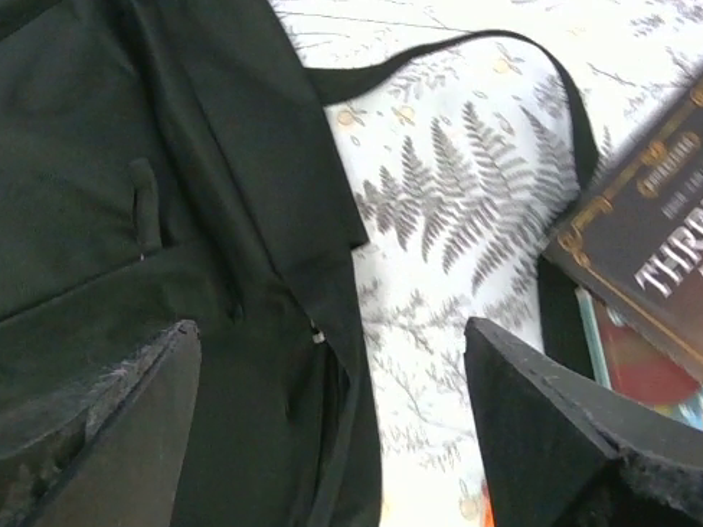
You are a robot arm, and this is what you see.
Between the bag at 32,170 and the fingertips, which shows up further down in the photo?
the fingertips

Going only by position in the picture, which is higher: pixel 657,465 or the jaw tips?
the jaw tips

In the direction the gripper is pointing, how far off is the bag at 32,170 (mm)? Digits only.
142

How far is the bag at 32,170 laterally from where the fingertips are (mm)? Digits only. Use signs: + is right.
-145

